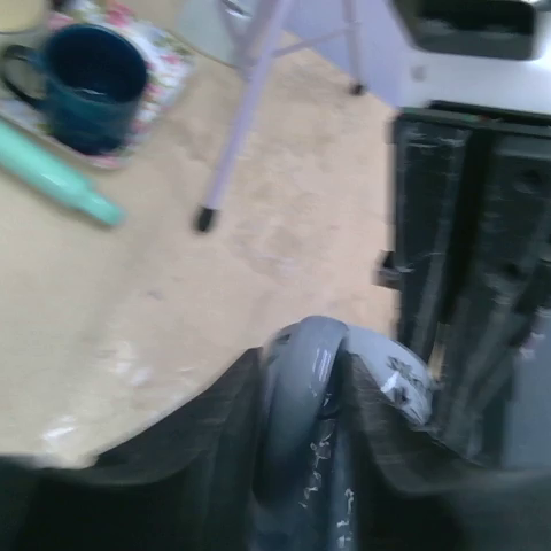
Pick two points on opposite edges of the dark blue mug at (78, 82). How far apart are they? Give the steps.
True span ≈ 10.0 cm
Opposite edges: (45, 114), (125, 39)
Span in the image = √((125 − 45)² + (114 − 39)²) = 110 px
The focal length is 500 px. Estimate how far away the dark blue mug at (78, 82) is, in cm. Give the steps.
Distance from the camera = focal length × true span / span in the image = 500 × 10.0 / 110 = 45.5 cm
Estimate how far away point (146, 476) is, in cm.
5.9
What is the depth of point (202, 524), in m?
0.067
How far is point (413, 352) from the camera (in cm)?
17.7
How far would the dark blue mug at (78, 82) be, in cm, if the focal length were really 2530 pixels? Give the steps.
Distance from the camera = focal length × true span / span in the image = 2530 × 10.0 / 110 = 230.0 cm
